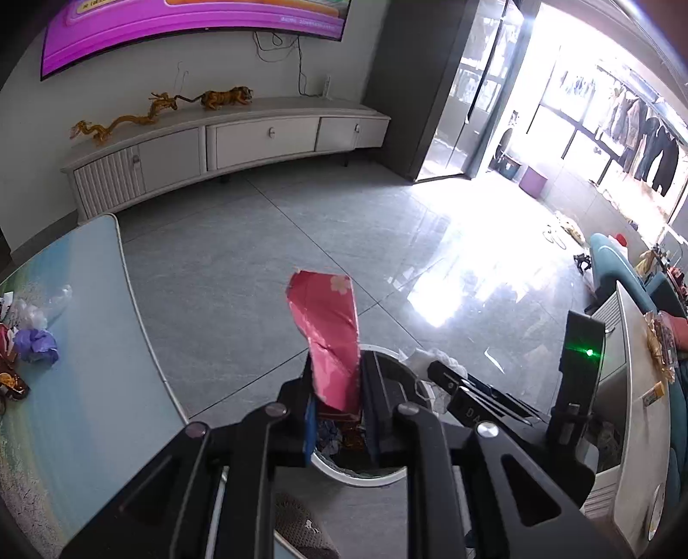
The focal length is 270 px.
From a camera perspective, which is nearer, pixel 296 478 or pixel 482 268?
pixel 296 478

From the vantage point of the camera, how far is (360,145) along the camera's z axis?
58.76 inches

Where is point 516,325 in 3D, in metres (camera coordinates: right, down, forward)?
(0.790, 0.160, 0.986)

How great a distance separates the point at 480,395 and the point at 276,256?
0.87 meters

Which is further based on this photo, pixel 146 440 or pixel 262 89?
pixel 262 89

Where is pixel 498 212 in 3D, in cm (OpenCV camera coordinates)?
(128.0, -62.6, 179.7)

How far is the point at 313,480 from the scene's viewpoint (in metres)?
0.50

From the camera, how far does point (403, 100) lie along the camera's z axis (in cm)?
136.2

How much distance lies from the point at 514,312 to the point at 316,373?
1.25 meters

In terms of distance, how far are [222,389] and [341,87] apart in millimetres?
1810

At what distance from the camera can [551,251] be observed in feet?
5.47

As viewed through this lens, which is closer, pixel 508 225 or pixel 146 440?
pixel 146 440

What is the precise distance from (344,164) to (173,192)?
3.471ft

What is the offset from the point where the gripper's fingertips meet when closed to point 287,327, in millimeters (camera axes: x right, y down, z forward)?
(-154, 78, 630)

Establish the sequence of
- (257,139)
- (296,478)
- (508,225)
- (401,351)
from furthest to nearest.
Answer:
1. (508,225)
2. (257,139)
3. (401,351)
4. (296,478)

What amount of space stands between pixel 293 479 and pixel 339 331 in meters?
0.57

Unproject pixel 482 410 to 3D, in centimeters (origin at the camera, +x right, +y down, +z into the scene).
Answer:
(8.6, 7.3, 13.0)

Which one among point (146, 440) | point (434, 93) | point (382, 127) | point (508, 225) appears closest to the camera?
point (146, 440)

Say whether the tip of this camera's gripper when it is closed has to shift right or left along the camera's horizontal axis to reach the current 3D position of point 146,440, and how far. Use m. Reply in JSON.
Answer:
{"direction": "left", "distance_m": 0.148}

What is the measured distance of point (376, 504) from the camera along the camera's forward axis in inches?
18.70

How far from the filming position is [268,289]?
2.743 feet

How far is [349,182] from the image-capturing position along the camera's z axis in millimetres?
1457

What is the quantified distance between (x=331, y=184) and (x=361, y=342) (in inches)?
37.89

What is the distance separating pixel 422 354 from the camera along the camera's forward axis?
0.23 meters

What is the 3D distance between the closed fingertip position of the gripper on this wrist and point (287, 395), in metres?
0.05

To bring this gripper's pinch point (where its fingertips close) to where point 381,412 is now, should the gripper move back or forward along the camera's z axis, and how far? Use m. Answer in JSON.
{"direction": "back", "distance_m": 0.050}

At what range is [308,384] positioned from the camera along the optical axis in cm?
9.3
